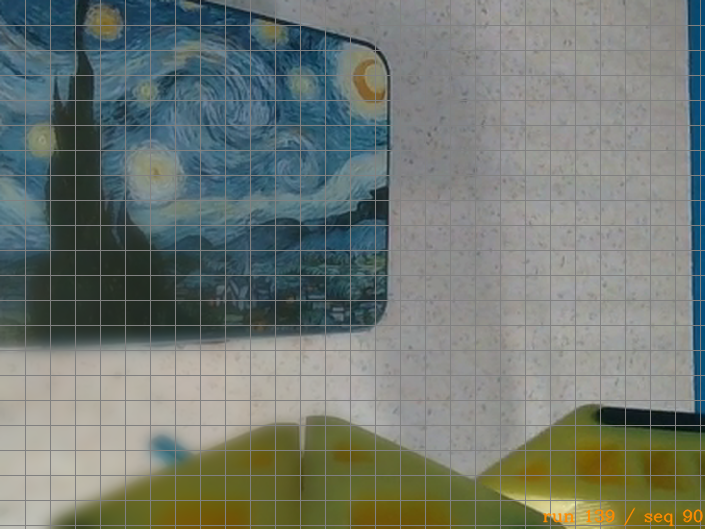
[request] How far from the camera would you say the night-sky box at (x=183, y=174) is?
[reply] 236mm
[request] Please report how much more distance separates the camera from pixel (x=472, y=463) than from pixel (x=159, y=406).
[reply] 139mm
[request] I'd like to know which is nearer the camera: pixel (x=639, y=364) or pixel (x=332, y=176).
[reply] pixel (x=332, y=176)
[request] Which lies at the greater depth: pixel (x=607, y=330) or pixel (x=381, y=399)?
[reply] pixel (x=607, y=330)
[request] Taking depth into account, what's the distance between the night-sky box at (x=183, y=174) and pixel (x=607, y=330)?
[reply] 419mm
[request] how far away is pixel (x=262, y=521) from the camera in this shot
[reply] 67mm
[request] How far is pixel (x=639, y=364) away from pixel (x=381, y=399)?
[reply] 288mm
